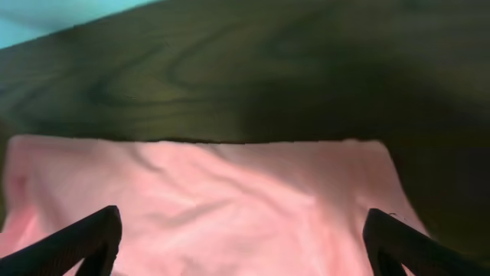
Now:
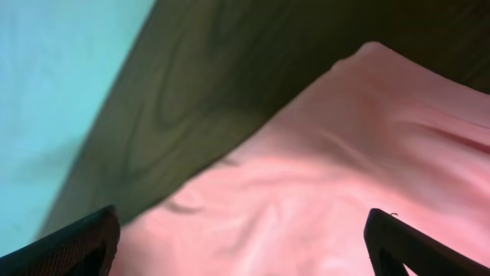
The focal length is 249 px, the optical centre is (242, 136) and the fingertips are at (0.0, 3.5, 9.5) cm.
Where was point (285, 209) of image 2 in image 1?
[240, 215]
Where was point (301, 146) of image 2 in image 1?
[290, 179]
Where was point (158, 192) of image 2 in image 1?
[119, 129]
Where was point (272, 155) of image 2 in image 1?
[261, 171]
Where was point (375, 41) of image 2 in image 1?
[385, 145]
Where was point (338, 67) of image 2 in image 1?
[350, 143]
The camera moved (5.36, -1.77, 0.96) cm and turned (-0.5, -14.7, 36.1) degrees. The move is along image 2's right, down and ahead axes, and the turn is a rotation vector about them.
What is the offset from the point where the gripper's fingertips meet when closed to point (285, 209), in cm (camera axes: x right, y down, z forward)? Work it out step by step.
In image 1: (240, 215)
Lens distortion: small
Corrected for the turn = (240, 215) rotated by (0.5, 14.7, -36.1) degrees = (351, 182)
Parallax in x = 351 - 285 = 66 px
Pixels from centre = 351 - 242 = 109 px
Depth = (focal length * move right - pixels from centre * move ahead) / parallax = (249 * 5.36 - 109 * 0.96) / 66 = (1334.64 - 104.64) / 66 = 1230 / 66 = 18.6 cm
Right of the camera = (x - centre x) * depth / focal length = (285 - 242) * 18.6 / 249 = 3.2 cm
Down from the camera = (y - centre y) * depth / focal length = (209 - 136) * 18.6 / 249 = 5.5 cm
From the fingertips = (right, down, depth) - fingertips = (3.2, 5.5, 18.6) - (0.0, 3.5, 9.5) = (3.2, 2.0, 9.1) cm
If I closed now, would that point be between the fingertips? no
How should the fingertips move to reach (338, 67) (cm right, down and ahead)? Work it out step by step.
In image 1: (350, 143)
Lens distortion: small
Corrected for the turn = (350, 143) rotated by (0.5, 14.7, -36.1) degrees = (412, 45)
Parallax in x = 412 - 338 = 74 px
Pixels from centre = 412 - 242 = 170 px
Depth = (focal length * move right - pixels from centre * move ahead) / parallax = (249 * 5.36 - 170 * 0.96) / 74 = (1334.64 - 163.2) / 74 = 1171.44 / 74 = 15.8 cm
Right of the camera = (x - centre x) * depth / focal length = (338 - 242) * 15.8 / 249 = 6.1 cm
Down from the camera = (y - centre y) * depth / focal length = (67 - 136) * 15.8 / 249 = -4.4 cm
From the fingertips = (right, down, depth) - fingertips = (6.1, -4.4, 15.8) - (0.0, 3.5, 9.5) = (6.1, -7.9, 6.3) cm
If I closed now, would that point be between the fingertips? no
